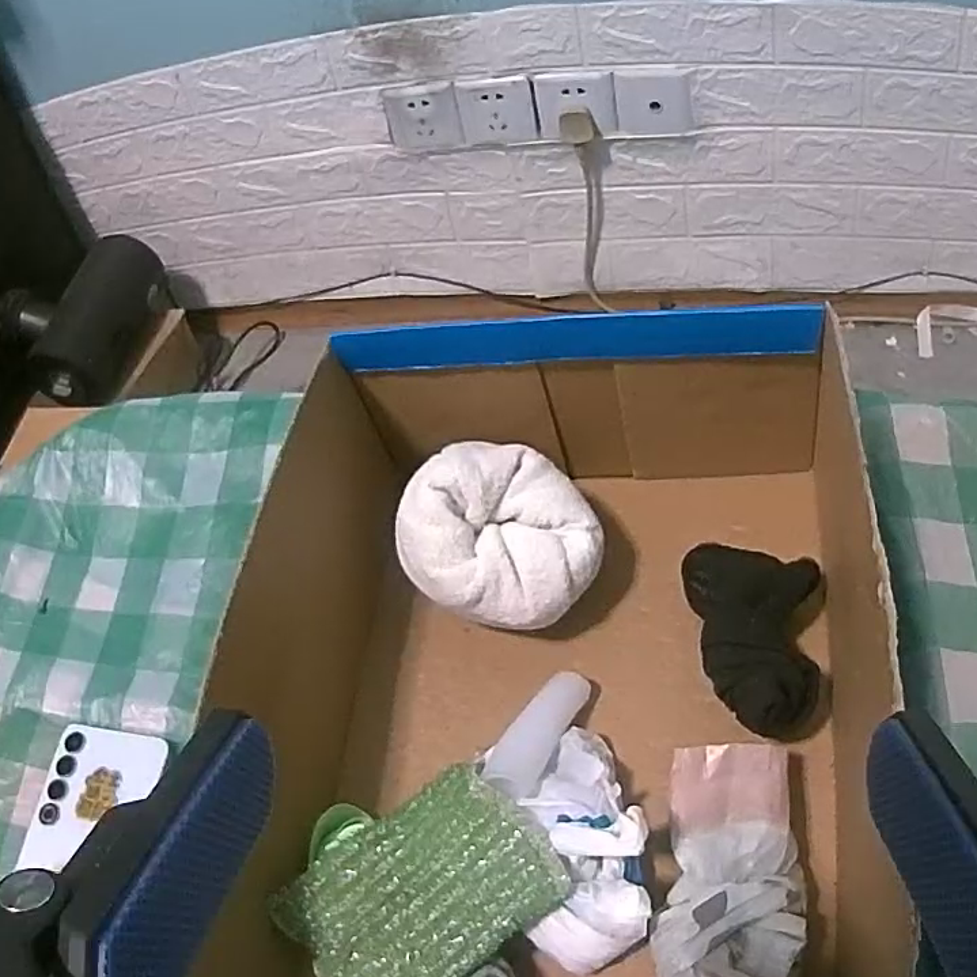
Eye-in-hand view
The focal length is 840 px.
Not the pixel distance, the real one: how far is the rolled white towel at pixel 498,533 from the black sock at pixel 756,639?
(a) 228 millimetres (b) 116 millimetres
b
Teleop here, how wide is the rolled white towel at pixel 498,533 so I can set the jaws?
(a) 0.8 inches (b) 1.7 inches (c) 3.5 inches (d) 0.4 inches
c
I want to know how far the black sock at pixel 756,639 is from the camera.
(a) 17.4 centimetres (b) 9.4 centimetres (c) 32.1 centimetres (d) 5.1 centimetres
c
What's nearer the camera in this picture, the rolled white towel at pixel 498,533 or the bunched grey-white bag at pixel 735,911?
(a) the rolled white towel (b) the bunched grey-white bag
b
